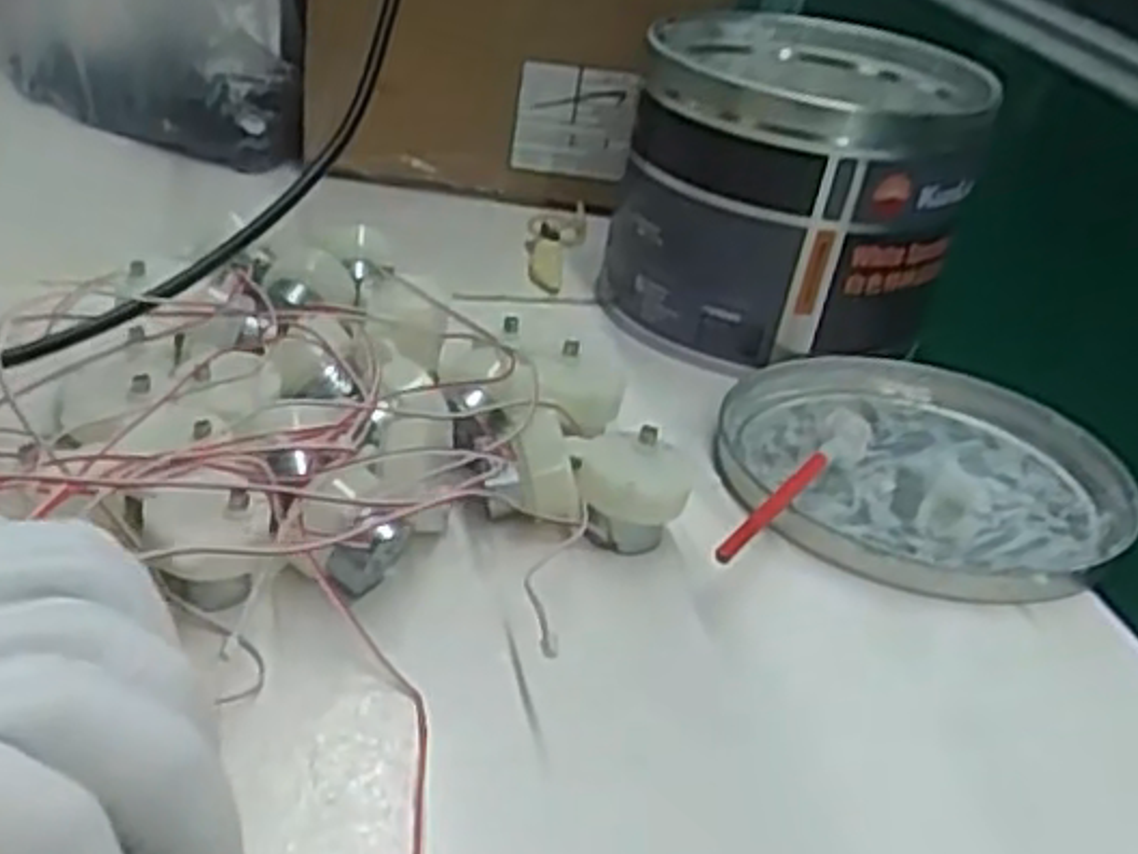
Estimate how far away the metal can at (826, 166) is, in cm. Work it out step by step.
Opposite edges: (637, 97), (983, 166)
Actual size ≈ 13.8 cm
Size in the image = √((983 − 637)² + (166 − 97)²) = 353 px
Focal length ≈ 1270 px
Distance = focal length × actual size / size in the image = 1270 × 13.8 / 353 = 49.6 cm
